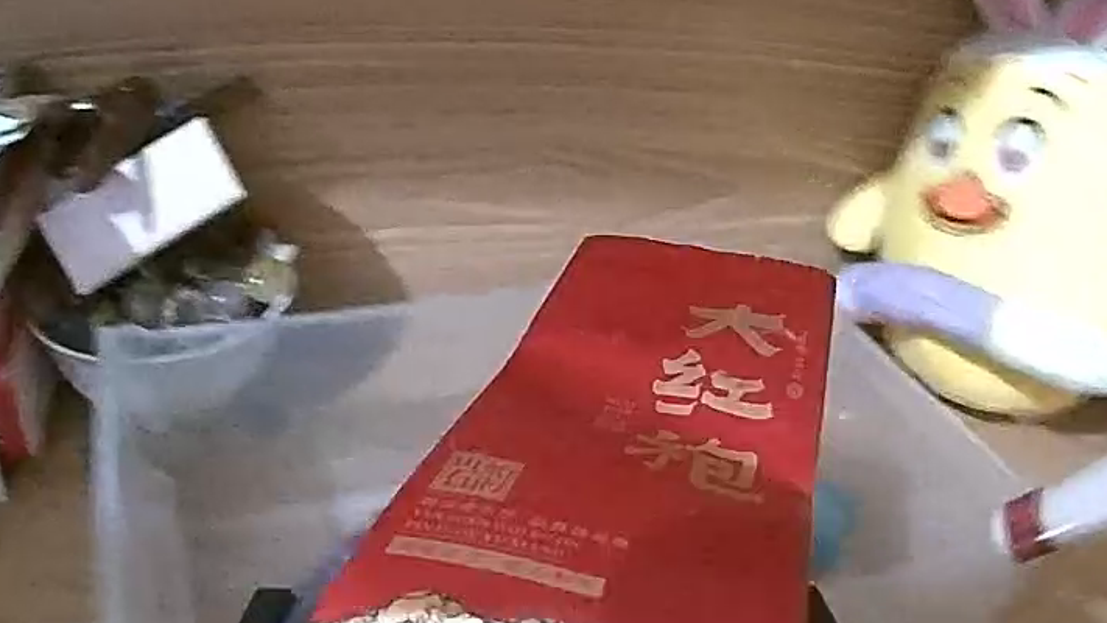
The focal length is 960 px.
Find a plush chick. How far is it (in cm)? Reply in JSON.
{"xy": [1037, 172], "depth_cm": 35.8}
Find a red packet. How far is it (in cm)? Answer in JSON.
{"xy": [570, 622], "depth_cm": 10.4}
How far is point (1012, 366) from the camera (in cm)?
35.5
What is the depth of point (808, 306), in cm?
17.6
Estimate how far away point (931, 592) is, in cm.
23.9
